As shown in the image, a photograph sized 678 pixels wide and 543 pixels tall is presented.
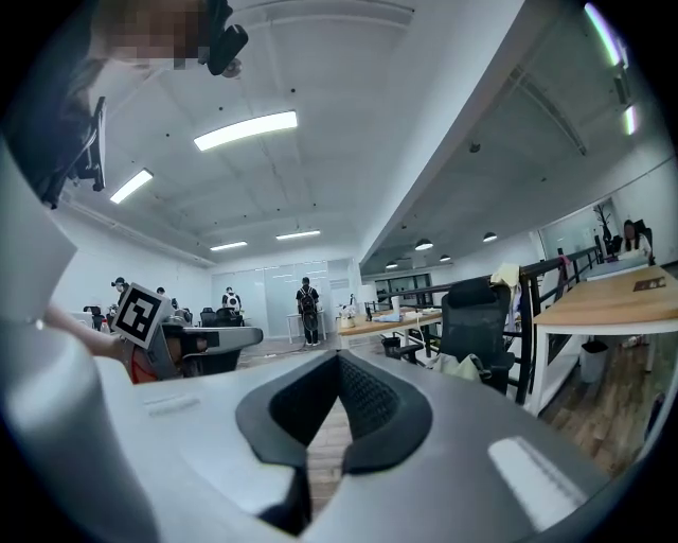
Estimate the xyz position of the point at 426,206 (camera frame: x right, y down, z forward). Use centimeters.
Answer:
(258.9, -192.2, 419.2)

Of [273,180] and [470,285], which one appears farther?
[273,180]

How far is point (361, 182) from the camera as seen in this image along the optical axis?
354.7 cm

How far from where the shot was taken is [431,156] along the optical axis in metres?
1.158

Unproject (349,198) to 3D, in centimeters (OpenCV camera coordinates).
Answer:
(27.6, -199.7, 417.4)

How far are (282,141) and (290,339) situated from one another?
4522 millimetres

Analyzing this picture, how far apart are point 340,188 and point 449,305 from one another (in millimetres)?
3658

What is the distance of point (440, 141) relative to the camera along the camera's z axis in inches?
39.07

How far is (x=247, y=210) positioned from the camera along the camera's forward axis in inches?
157.11

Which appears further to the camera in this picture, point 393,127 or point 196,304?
point 196,304

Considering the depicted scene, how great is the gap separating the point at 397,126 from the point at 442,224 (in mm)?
4576

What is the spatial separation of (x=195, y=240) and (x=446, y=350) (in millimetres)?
6175

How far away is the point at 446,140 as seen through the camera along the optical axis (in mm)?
952

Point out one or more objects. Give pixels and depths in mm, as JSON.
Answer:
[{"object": "bag", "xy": [462, 367], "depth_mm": 631}, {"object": "chair", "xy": [477, 317], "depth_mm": 831}]

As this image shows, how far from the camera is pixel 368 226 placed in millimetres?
3770

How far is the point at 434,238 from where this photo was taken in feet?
19.248

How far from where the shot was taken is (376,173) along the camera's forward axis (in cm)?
267.2

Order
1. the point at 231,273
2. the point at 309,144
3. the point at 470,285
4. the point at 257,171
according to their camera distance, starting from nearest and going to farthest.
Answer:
the point at 470,285
the point at 309,144
the point at 257,171
the point at 231,273
